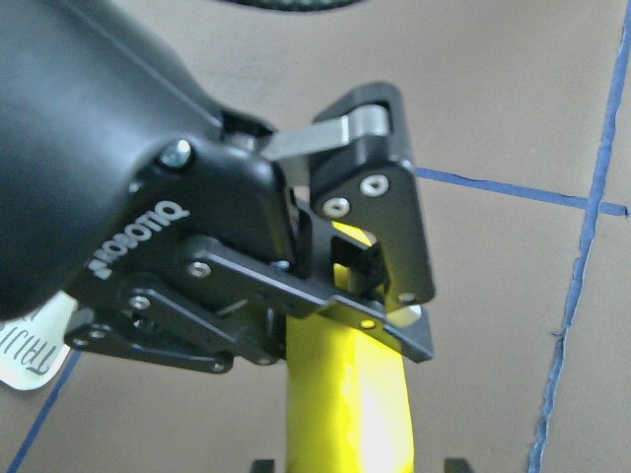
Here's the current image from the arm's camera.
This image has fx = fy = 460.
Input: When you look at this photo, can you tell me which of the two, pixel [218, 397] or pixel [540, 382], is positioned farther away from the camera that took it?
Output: Pixel [218, 397] is deeper.
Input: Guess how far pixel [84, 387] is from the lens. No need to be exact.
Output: Approximately 42cm.
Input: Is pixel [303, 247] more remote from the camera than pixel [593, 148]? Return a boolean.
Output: False
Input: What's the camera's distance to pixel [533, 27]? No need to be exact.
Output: Around 45cm.
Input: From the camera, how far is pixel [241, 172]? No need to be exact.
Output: 9cm.
